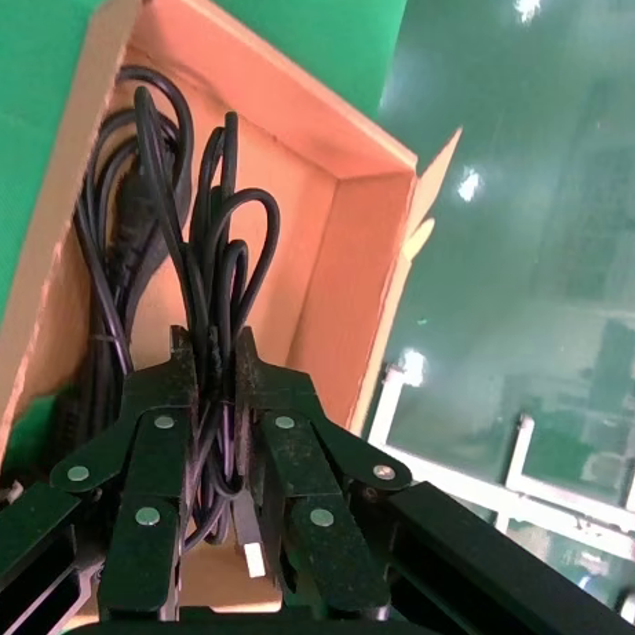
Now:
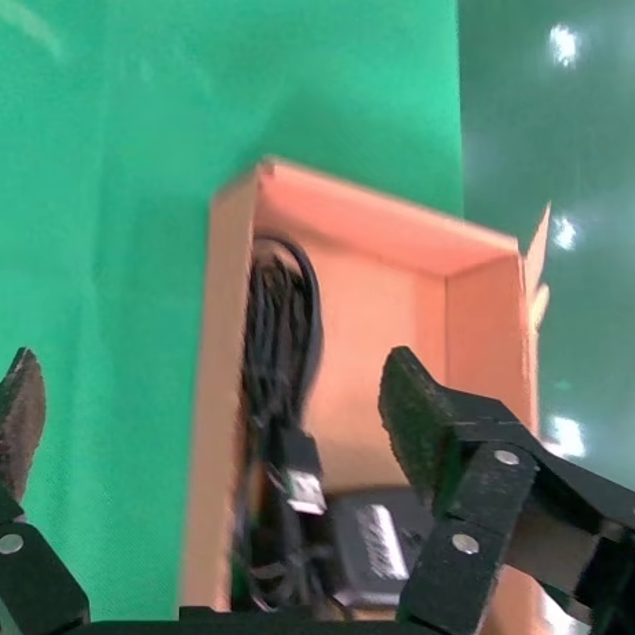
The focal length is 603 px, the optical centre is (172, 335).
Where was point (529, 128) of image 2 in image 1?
[471, 65]
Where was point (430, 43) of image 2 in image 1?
out of view
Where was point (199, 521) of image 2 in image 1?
out of view
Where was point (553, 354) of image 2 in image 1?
[421, 292]
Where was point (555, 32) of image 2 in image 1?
out of view
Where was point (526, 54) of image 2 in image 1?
out of view
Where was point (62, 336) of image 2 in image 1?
out of view
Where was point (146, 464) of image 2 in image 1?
out of view
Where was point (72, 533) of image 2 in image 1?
out of view
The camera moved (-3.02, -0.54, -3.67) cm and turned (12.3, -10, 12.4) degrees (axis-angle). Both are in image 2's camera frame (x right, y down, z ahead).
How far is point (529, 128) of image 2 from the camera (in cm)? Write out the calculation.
Match in image 1: (471, 65)
Lens distortion: small
Corrected for the turn = (471, 65) rotated by (-12.3, 10, -12.4) degrees = (527, 122)
Shift in y = 122 - 128 = -6 px, too small to triangulate
Depth ~ 137.9 cm
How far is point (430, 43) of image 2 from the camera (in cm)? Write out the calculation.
Match in image 1: out of view, so can't triangulate
Depth ~ 43.7 cm
